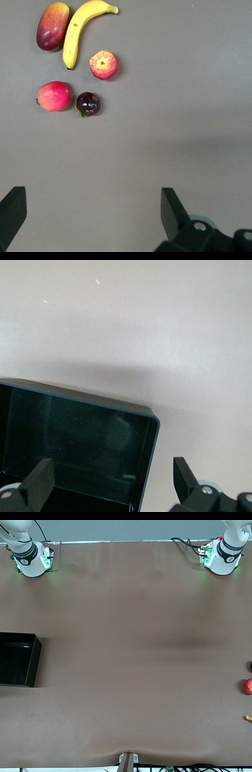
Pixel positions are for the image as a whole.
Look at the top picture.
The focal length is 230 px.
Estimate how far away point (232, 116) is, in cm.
57.3
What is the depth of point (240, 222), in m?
0.597
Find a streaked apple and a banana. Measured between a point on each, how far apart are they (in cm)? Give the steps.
Streaked apple: at (104, 66), depth ≈ 53.0 cm
Banana: at (77, 27), depth ≈ 55.0 cm
Difference in the image plane ≈ 11.6 cm
Depth difference = 55.0 - 53.0 = 2.0 cm
Distance = √(difference in the image plane² + depth difference²) = √(11.6² + 2.0²) = 11.8 cm
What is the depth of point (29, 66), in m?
0.607
